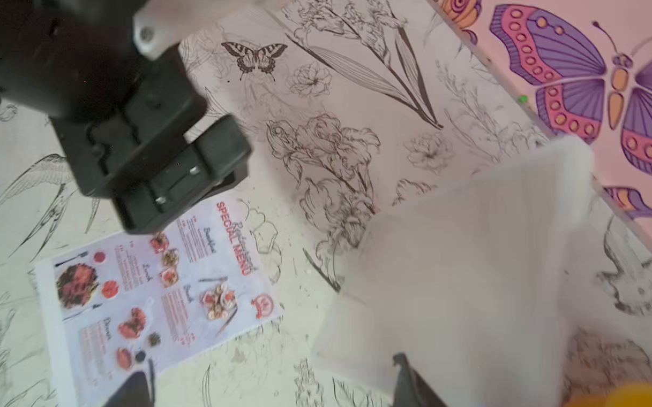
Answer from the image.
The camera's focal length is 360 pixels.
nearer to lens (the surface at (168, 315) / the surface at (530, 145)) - the surface at (168, 315)
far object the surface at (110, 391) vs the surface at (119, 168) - the surface at (110, 391)
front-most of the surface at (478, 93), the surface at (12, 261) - the surface at (12, 261)
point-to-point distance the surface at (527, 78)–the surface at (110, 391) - 0.639 m
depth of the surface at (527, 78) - 0.571 m
